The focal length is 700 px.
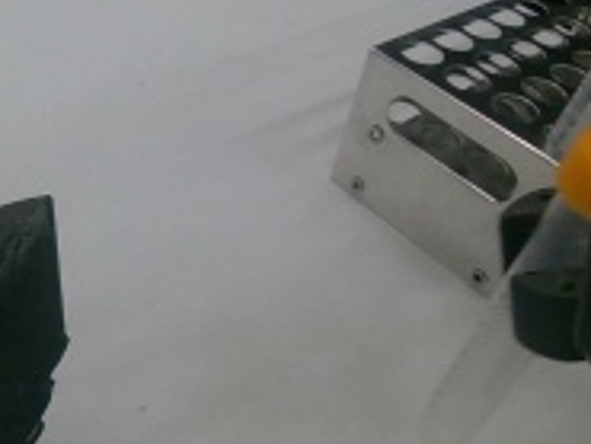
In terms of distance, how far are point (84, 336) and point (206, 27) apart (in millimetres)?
244

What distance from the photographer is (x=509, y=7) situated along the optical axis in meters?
0.353

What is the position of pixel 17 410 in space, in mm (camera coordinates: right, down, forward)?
(-33, 22, 79)

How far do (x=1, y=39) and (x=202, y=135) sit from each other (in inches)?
5.27

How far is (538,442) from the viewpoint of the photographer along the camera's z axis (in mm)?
259

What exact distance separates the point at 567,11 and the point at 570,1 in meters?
0.015

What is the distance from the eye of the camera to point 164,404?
239 mm

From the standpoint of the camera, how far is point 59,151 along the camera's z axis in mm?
320

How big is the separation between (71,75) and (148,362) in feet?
0.617

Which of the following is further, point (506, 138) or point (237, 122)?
point (237, 122)

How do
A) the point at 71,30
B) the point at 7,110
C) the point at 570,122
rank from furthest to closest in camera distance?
the point at 71,30 → the point at 7,110 → the point at 570,122

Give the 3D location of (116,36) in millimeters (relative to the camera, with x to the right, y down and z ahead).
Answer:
(-106, -109, 403)

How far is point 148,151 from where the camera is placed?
333 mm

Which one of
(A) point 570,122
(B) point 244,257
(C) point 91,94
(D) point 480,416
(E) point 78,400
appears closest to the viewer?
(D) point 480,416

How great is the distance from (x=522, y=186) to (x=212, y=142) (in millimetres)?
152

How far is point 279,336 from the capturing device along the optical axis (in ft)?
0.884

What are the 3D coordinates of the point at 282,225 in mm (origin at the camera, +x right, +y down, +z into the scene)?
(-6, 1, 315)

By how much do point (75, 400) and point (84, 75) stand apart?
200 mm

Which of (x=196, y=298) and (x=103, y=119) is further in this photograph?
(x=103, y=119)

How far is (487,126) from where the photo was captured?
0.274 metres

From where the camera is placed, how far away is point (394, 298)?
29.7 centimetres

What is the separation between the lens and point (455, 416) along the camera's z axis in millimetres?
199

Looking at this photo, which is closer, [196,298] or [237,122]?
[196,298]
